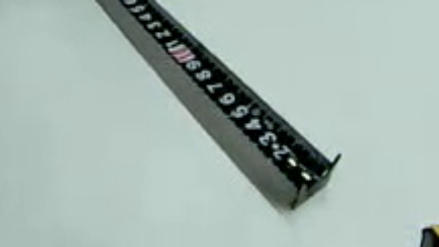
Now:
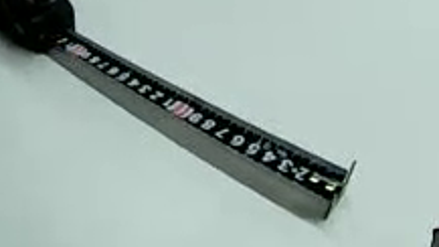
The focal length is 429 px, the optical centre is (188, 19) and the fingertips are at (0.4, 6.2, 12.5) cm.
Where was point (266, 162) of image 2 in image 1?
[247, 130]
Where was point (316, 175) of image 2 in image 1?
[295, 158]
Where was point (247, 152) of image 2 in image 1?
[232, 114]
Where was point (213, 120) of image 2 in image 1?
[210, 71]
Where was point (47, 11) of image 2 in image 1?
out of view
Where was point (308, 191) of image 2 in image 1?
[281, 174]
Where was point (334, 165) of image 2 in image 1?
[318, 152]
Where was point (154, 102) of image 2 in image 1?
[158, 40]
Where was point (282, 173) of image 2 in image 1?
[260, 146]
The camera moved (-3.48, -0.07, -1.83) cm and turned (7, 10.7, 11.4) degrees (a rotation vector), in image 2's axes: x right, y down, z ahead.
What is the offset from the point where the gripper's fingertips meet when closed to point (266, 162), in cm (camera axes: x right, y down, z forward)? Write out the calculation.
Same point in image 1: (247, 130)
Lens distortion: small
Corrected for the turn = (247, 130) rotated by (-7, -10.7, -11.4) degrees = (194, 180)
Disparity in x = 194 - 266 = -72 px
Pixels from centre = 194 - 188 = 6 px
Depth = (focal length * move right - pixels from centre * move ahead) / disparity = (429 * (-3.48) - 6 * (-1.83)) / (-72) = (-1492.92 - (-10.98)) / (-72) = -1481.94 / (-72) = 20.6 cm
Right of the camera ~ 3.9 cm
Down from the camera ~ 7.2 cm
Offset = (right, down, depth) - fingertips = (3.9, 7.2, 20.6) - (0.4, 6.2, 12.5) = (3.5, 1.0, 8.1) cm
Between the fingers? no
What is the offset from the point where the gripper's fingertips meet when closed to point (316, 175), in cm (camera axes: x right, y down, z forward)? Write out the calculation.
Same point in image 1: (295, 158)
Lens distortion: noticeable, but triangulation still works here
Corrected for the turn = (295, 158) rotated by (-7, -10.7, -11.4) degrees = (247, 196)
Disparity in x = 247 - 316 = -69 px
Pixels from centre = 247 - 188 = 59 px
Depth = (focal length * move right - pixels from centre * move ahead) / disparity = (429 * (-3.48) - 59 * (-1.83)) / (-69) = (-1492.92 - (-107.97)) / (-69) = -1384.95 / (-69) = 20.1 cm
Right of the camera ~ 6.5 cm
Down from the camera ~ 7.8 cm
Offset = (right, down, depth) - fingertips = (6.5, 7.8, 20.1) - (0.4, 6.2, 12.5) = (6.1, 1.6, 7.6) cm
Between the fingers? no
